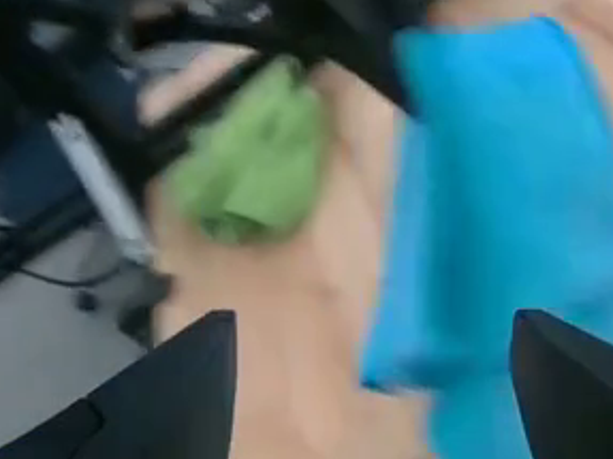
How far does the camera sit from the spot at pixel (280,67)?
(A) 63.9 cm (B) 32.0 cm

(A) 63.9 cm

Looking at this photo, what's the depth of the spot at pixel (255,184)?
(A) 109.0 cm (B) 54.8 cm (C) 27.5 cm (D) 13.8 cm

(B) 54.8 cm

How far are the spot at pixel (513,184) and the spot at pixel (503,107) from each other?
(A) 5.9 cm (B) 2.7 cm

(B) 2.7 cm

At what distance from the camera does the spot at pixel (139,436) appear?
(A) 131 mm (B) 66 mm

(B) 66 mm

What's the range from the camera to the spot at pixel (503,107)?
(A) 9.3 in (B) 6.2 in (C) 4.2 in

(A) 9.3 in

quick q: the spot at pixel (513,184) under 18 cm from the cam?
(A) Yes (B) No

(B) No

